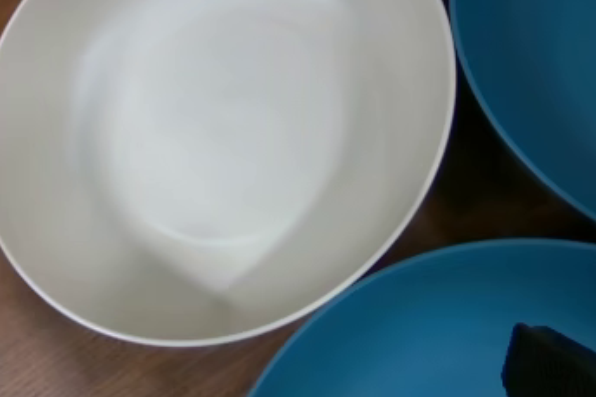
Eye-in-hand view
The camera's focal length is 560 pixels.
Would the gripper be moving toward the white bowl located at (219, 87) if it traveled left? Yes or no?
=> yes
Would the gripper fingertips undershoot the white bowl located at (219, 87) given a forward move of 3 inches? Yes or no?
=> yes
